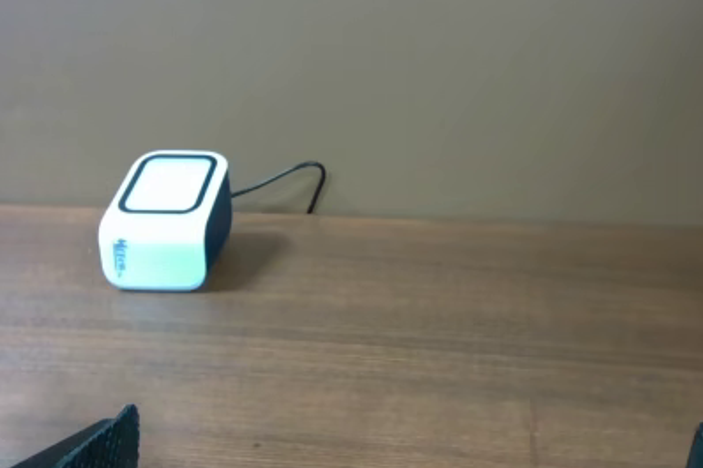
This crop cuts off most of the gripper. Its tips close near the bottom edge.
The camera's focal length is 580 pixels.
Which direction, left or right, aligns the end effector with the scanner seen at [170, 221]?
left

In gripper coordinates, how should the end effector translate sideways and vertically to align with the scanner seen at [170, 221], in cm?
20.2 cm left, 11.2 cm down

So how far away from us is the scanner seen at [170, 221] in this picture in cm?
47.3 cm

